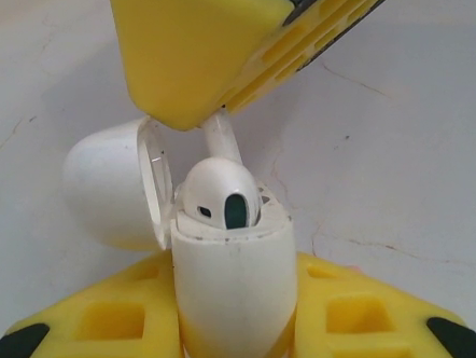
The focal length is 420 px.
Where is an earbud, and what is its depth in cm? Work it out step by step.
Position in the image: (220, 192)
Edge pixels: (185, 180), (259, 205)
Apparent size = sqrt((259 - 185)^2 + (205 - 180)^2) = 78 px
True size ≈ 1.3 cm
Distance = focal length * true size / apparent size = 420 * 1.3 / 78 = 7.0 cm
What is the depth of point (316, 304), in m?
0.07
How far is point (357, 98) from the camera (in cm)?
29.1
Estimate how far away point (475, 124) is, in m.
0.25
